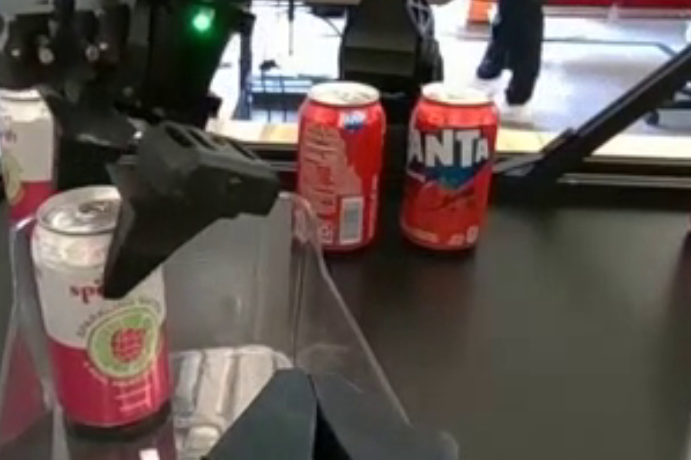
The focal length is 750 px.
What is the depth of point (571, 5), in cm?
409.0
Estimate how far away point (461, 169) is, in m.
0.56
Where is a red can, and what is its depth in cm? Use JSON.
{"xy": [343, 121], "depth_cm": 54.9}
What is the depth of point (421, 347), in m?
0.50
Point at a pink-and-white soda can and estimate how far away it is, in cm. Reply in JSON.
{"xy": [107, 331], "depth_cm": 38.2}
